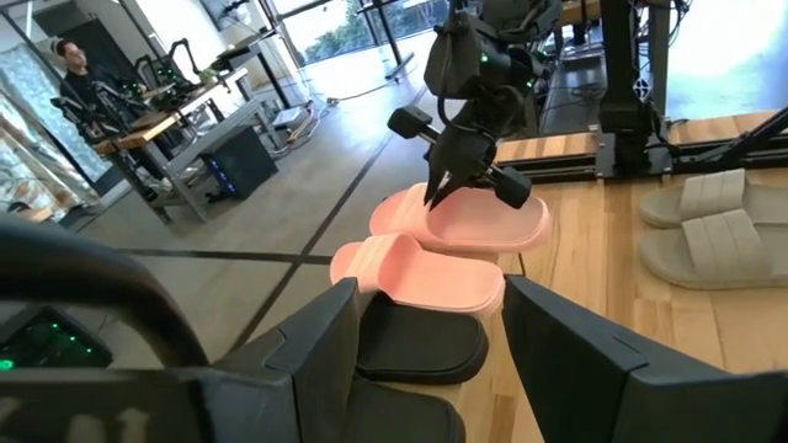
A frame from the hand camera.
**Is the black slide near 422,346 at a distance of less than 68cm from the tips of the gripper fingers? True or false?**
true

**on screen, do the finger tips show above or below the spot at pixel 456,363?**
above

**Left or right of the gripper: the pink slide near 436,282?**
right

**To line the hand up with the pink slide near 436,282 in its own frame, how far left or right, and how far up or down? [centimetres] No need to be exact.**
right: 4, then down: 17

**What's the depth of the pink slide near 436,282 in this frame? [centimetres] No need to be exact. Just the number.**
48

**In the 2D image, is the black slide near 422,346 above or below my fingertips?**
below

